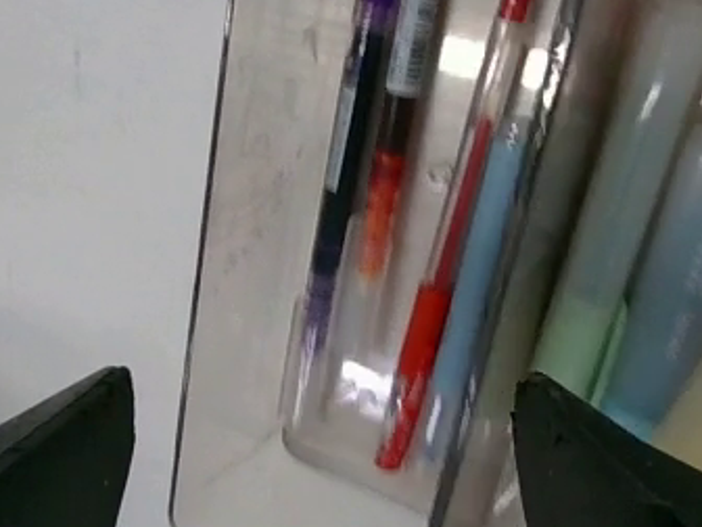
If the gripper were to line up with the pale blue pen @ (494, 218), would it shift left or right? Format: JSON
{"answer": "right"}

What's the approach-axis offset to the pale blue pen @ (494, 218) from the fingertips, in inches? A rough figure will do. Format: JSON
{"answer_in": 3}

